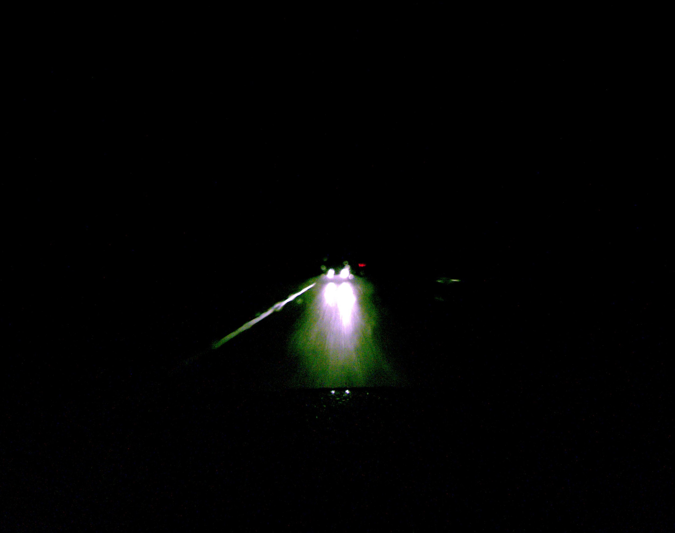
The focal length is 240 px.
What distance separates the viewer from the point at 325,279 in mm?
29112

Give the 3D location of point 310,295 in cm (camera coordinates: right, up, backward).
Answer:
(-171, -157, -1427)

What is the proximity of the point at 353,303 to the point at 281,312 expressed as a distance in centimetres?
317

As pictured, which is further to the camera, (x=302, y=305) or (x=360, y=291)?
(x=360, y=291)

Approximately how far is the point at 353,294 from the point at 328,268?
4274 cm

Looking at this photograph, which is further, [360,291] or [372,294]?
[360,291]

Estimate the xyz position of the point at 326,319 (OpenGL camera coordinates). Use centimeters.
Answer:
(-41, -162, -765)

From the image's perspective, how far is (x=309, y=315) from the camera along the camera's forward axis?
843 centimetres

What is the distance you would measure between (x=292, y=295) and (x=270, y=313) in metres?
4.62

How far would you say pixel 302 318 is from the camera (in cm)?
784

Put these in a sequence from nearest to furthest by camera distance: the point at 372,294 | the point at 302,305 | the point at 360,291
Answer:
1. the point at 302,305
2. the point at 372,294
3. the point at 360,291

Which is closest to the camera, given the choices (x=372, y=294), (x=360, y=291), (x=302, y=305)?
(x=302, y=305)

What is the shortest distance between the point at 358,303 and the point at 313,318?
3035 millimetres

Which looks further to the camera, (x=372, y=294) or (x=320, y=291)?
(x=320, y=291)

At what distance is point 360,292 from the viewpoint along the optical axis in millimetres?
14768

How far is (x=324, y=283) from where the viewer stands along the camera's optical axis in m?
24.2

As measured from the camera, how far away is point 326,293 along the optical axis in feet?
49.4

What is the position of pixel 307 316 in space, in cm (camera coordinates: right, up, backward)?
(-108, -164, -826)

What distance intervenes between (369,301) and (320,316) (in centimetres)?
337

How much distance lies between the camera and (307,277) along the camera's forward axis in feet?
108

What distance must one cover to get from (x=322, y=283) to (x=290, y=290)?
639cm

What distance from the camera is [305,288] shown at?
17567 mm

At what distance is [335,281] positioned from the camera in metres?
25.6
